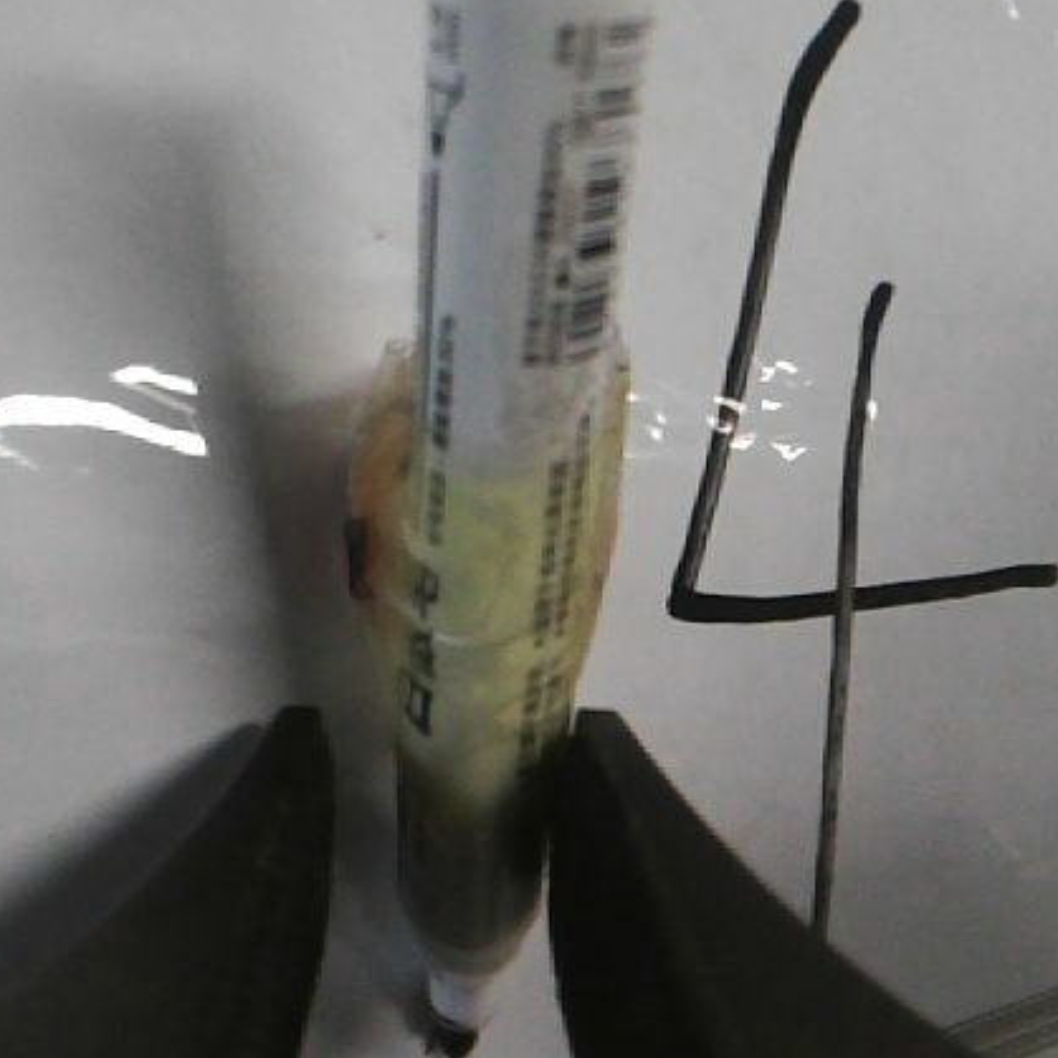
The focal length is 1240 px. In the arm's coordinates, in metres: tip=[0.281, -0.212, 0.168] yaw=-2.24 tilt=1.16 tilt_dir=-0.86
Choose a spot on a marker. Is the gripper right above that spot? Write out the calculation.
Marker: pixel (517, 396)
Where the gripper would land: (450, 800)
Error right in the picture ≈ -0.016 m, ignoring height (the point only appears right of the landing spot because of the viewpoint)
Error up in the picture ≈ 0.007 m
Picture right, in the arm's axes = (cos(yaw), sin(yaw)) = (cos(-2.24), sin(-2.24)) = (-0.620, -0.784)
Picture up, in the arm's axes = (-sin(yaw), cos(yaw)) = (0.784, -0.620)
Move = error right × picture right + error up × picture up = -0.016 × (-0.620, -0.784) + 0.007 × (0.784, -0.620) = (0.015, 0.008) m
Target = tip + move = (0.281, -0.212) + (0.015, 0.008) = (0.296, -0.204) m
Length of the move = √(0.015² + 0.008²) = 0.017 m
Lined up (within 0.02 m)? 0.017 < 0.02, so yes
